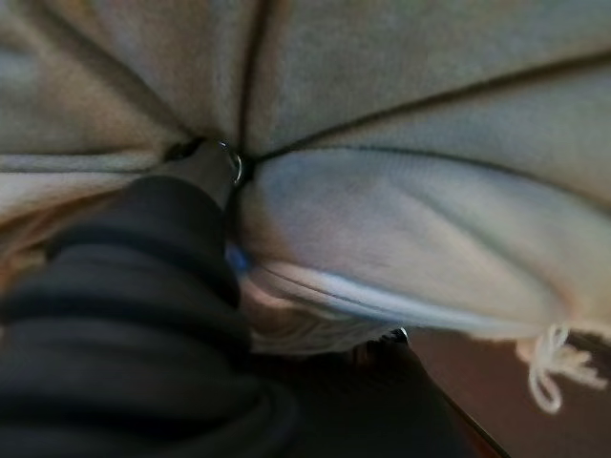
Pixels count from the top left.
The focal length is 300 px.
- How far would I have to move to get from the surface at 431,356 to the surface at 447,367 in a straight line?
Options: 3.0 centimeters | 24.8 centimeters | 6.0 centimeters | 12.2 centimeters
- 6.0 centimeters
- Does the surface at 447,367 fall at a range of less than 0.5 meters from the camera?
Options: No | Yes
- No
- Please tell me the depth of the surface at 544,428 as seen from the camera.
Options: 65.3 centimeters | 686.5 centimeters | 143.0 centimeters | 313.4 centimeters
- 65.3 centimeters
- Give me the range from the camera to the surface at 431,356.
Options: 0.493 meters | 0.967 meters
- 0.967 meters
